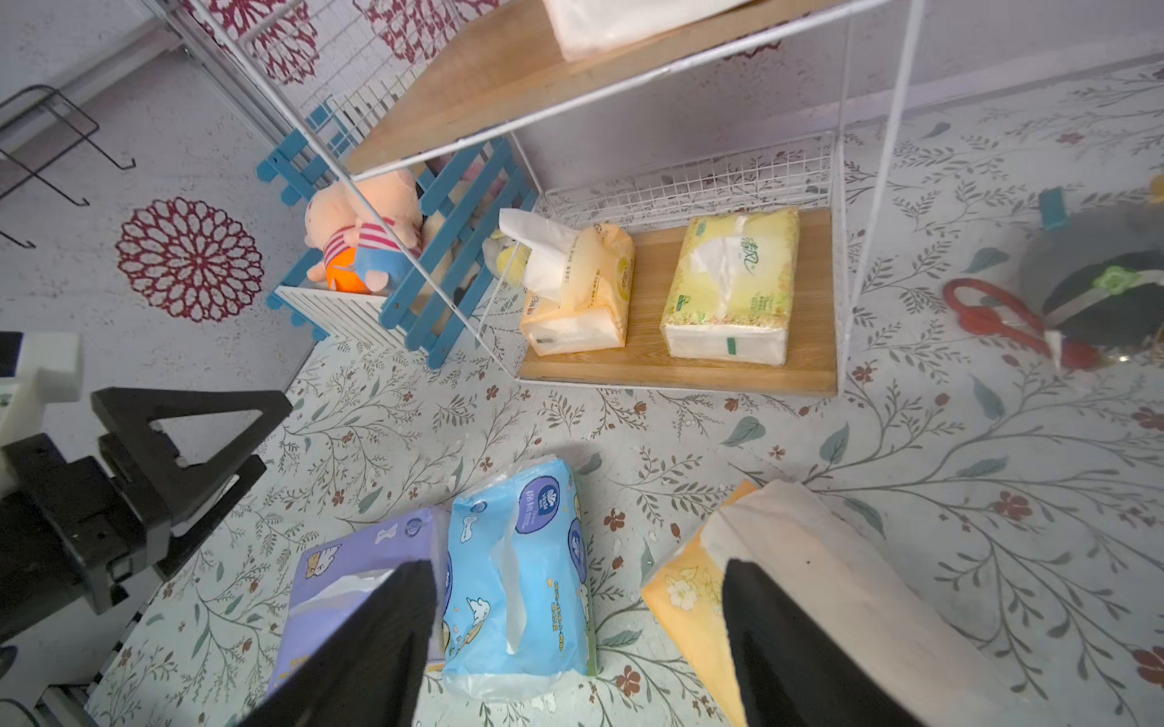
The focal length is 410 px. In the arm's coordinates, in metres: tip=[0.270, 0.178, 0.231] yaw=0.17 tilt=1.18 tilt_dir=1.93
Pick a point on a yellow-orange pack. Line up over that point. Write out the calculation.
Yellow-orange pack: pixel (687, 604)
Going straight down, the gripper lands at: (703, 654)
Offset right in the picture ~ -0.005 m
Offset up in the picture ~ 0.022 m
Picture right, in the arm's axes = (cos(yaw), sin(yaw)) = (cos(0.17), sin(0.17)) = (0.986, 0.169)
Picture up, in the arm's axes = (-sin(yaw), cos(yaw)) = (-0.169, 0.986)
Move = offset right * picture right + offset up * picture up = -0.005 * (0.986, 0.169) + 0.022 * (-0.169, 0.986) = (-0.009, 0.021) m
Goal = tip + move = (0.270, 0.178) + (-0.009, 0.021) = (0.261, 0.199) m
Distance to move = sqrt((-0.009)**2 + 0.021**2) = 0.023 m
Already lined up (within 0.02 m)? 0.023 >= 0.02, so no
